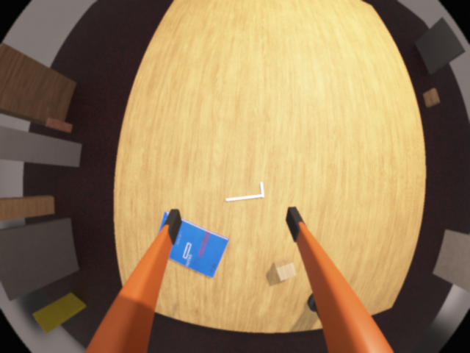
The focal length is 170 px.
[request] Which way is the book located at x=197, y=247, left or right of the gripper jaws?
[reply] left
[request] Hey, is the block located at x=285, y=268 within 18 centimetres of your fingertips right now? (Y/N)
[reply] N.
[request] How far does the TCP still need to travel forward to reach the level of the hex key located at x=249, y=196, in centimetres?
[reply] 23.9
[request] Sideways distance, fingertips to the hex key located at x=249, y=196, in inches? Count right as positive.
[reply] 1.5
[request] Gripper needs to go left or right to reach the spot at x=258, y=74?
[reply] right
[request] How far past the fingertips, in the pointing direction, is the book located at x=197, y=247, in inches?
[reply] 7.4
